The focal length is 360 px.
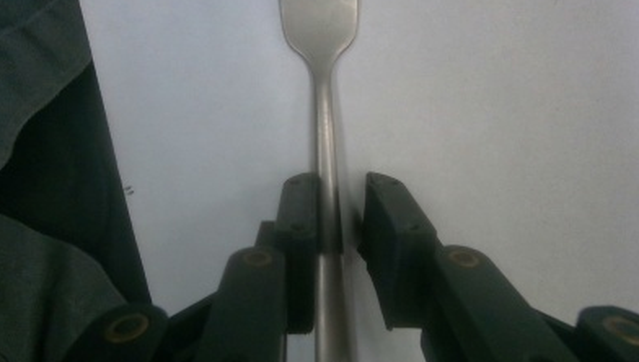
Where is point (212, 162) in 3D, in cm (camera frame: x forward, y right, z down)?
(11.1, -3.4, -0.6)

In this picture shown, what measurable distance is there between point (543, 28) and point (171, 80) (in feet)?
0.38

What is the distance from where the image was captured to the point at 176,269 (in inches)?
4.40

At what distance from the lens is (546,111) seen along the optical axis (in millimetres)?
110

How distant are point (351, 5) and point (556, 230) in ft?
0.31

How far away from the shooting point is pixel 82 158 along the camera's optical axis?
172 mm

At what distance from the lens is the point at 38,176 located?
0.17m

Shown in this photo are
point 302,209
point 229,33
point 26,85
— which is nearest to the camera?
point 302,209

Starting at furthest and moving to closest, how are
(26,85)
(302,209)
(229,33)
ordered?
(26,85), (229,33), (302,209)

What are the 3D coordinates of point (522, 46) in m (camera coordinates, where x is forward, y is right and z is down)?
(0.110, 0.062, -0.041)

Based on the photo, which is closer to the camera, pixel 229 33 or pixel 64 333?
pixel 229 33

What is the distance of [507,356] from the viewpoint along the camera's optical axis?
0.05 m

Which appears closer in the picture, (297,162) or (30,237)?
(297,162)

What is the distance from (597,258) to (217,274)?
11.9cm

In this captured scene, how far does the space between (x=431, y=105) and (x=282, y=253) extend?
0.230 ft

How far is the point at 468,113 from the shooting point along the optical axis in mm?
110

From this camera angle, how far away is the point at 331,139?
11.0 cm

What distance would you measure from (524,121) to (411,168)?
1.48 inches

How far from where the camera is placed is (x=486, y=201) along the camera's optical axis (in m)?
0.11

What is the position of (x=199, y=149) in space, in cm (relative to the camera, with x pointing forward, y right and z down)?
(11.1, -3.8, -1.0)

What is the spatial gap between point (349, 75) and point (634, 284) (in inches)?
4.31

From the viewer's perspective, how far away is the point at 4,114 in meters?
0.16

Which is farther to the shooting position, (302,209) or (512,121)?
(512,121)
